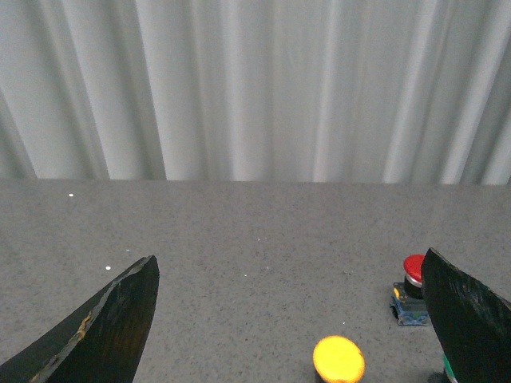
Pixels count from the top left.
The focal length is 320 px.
To be level with the yellow button, the gripper must still advance 2.5 in.
I need to move sideways to line up with the yellow button, and the move is 2.1 in right.
